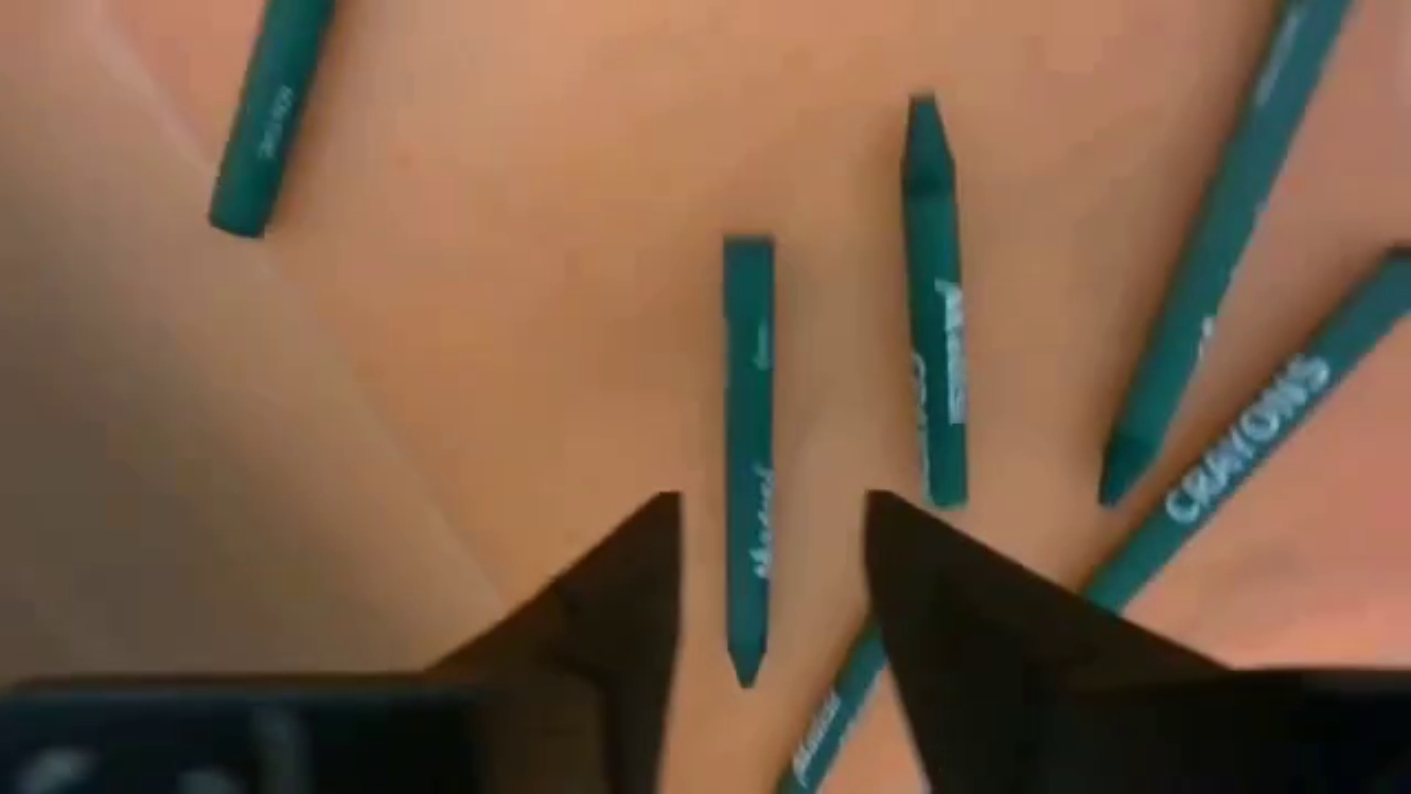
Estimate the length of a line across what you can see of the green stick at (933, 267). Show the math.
Physical size ≈ 6.4 cm
Endpoints: (924, 97), (947, 507)
Size in pixels = √((947 - 924)² + (507 - 97)²) = 411 px
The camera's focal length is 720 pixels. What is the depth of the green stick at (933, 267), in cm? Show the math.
Depth = focal length × physical size / size in pixels = 720 × 6.4 / 411 = 11.2 cm
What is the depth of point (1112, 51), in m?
0.099
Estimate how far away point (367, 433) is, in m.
0.129
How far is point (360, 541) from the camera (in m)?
0.139
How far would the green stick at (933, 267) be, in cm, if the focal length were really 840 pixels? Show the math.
Depth = focal length × physical size / size in pixels = 840 × 6.4 / 411 = 13.1 cm
